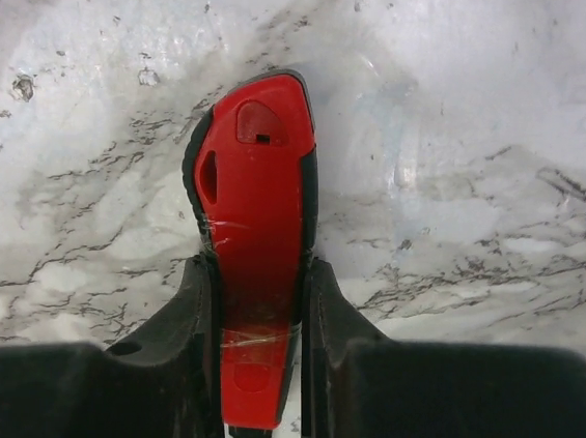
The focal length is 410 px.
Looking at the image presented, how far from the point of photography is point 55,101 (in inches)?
5.10

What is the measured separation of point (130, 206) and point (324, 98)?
0.255 ft

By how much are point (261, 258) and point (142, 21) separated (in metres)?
0.079

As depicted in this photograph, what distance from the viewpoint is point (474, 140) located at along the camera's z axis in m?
0.128

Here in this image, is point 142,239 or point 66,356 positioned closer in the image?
point 66,356

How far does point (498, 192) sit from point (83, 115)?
0.139 meters

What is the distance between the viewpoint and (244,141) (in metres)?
0.110

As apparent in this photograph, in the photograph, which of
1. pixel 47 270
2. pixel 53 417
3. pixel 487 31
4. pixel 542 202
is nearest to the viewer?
pixel 53 417

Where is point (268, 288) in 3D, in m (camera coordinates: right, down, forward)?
(-0.008, 0.022, 0.132)

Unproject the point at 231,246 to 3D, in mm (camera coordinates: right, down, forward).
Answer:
(-19, 9, 124)

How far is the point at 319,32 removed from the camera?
117 millimetres

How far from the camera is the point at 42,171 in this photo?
14.0 cm

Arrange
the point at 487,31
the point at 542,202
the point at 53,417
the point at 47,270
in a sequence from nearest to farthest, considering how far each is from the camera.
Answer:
the point at 53,417
the point at 487,31
the point at 542,202
the point at 47,270

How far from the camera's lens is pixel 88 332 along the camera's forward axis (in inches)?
6.78

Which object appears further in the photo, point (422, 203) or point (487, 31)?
point (422, 203)

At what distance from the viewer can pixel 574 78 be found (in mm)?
119

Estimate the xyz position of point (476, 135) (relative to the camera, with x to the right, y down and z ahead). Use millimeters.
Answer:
(58, -26, 128)

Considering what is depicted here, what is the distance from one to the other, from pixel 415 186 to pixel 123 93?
99mm

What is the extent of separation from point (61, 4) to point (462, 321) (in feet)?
0.573

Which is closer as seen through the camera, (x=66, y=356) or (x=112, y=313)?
(x=66, y=356)

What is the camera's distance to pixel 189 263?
0.447 ft

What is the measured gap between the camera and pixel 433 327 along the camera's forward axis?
0.530 ft

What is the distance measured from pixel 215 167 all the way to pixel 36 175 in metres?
0.072
